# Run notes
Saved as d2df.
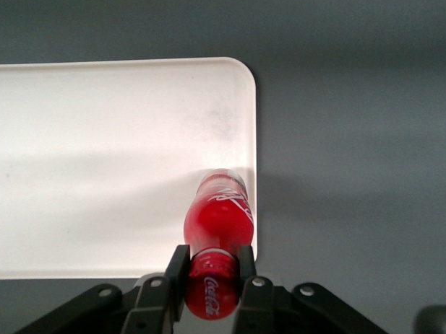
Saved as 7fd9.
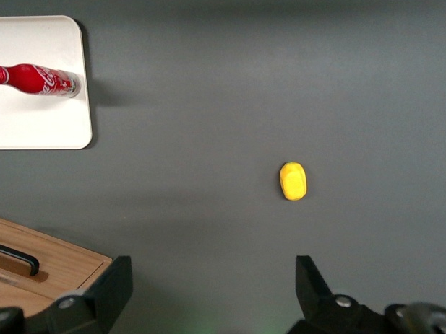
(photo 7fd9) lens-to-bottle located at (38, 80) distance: 470mm
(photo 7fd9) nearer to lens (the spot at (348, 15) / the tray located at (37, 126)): the spot at (348, 15)
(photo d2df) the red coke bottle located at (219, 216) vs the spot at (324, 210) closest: the red coke bottle located at (219, 216)
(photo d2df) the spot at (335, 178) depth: 338mm
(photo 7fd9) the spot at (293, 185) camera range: 551mm
